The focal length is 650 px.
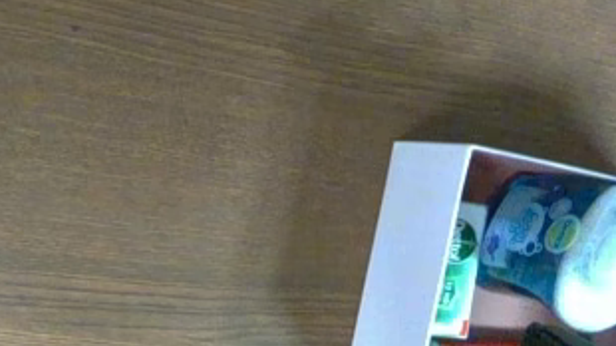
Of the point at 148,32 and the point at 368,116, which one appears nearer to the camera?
the point at 148,32

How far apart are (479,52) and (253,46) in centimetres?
15.8

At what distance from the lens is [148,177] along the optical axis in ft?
1.299

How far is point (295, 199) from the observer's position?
42.4 centimetres

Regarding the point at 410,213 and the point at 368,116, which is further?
the point at 368,116

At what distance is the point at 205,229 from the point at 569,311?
0.210 metres

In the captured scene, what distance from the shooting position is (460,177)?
1.159 feet

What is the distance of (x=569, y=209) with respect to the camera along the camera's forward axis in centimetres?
39.4

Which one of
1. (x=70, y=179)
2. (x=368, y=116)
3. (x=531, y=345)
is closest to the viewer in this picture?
(x=531, y=345)

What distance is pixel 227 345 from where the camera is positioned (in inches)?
16.43

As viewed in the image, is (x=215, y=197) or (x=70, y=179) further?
(x=215, y=197)

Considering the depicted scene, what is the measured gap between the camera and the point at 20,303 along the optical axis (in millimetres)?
379

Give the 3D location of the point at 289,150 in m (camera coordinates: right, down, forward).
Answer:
(-0.014, -0.015, 0.421)

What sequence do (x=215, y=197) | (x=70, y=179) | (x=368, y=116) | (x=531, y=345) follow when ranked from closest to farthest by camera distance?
(x=531, y=345) → (x=70, y=179) → (x=215, y=197) → (x=368, y=116)

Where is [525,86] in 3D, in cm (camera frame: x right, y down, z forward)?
(14.8, -6.0, 46.7)

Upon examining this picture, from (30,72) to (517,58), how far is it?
325 millimetres

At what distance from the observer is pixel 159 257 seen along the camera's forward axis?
40.1cm

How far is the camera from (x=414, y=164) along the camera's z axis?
0.406m

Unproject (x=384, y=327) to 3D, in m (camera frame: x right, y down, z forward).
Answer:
(0.044, 0.092, 0.402)

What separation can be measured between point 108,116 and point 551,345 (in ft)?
1.104

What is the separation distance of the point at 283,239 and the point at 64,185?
0.469ft

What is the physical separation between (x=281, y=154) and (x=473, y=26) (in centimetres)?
16.0

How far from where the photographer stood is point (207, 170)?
407 millimetres
